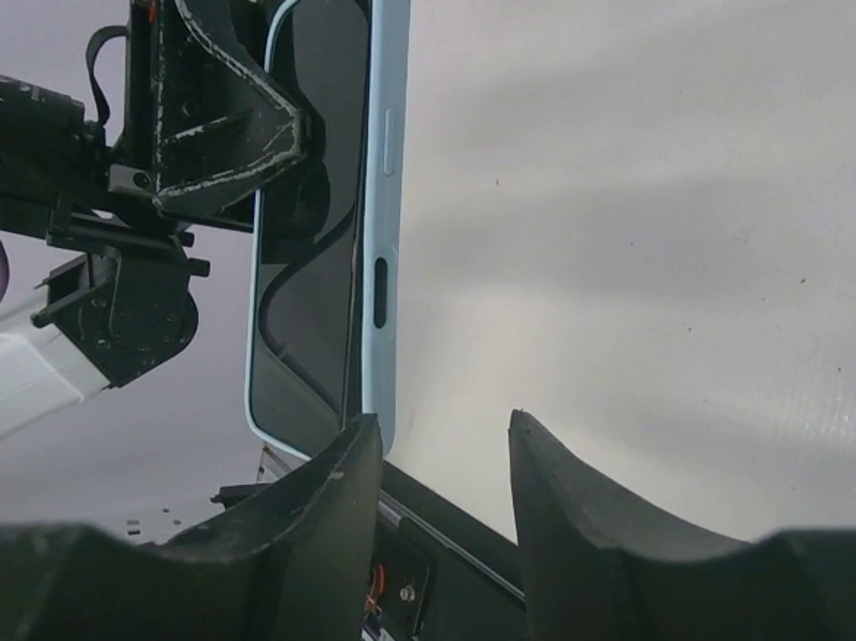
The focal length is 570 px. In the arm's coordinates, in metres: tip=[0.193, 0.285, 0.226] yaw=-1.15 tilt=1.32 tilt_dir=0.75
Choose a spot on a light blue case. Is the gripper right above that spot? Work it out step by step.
Light blue case: at (381, 208)
Where the gripper would land: (788, 468)
Error right in the image: about -0.003 m
Error up in the image: about 0.058 m
Image right, in the arm's axes = (cos(yaw), sin(yaw)) = (cos(-1.15), sin(-1.15)) = (0.408, -0.913)
Image up, in the arm's axes = (-sin(yaw), cos(yaw)) = (0.913, 0.408)
Move = error right * image right + error up * image up = -0.003 * (0.408, -0.913) + 0.058 * (0.913, 0.408) = (0.052, 0.026) m
New position = tip + move = (0.193, 0.285) + (0.052, 0.026) = (0.245, 0.311) m
Length of the move = sqrt(0.052^2 + 0.026^2) = 0.058 m
Lined up (within 0.02 m)? 0.058 >= 0.02, so no
